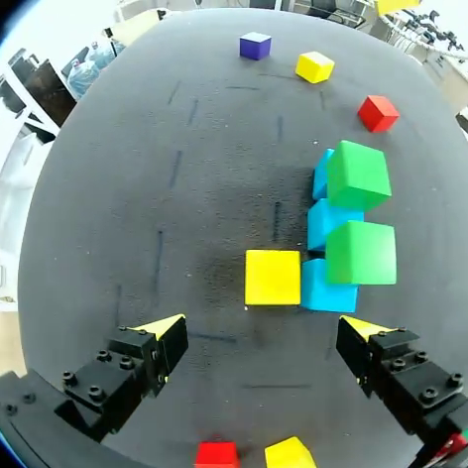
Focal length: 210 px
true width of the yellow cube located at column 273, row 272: 30 millimeters
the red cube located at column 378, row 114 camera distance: 156 millimeters
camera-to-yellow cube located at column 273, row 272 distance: 113 millimeters
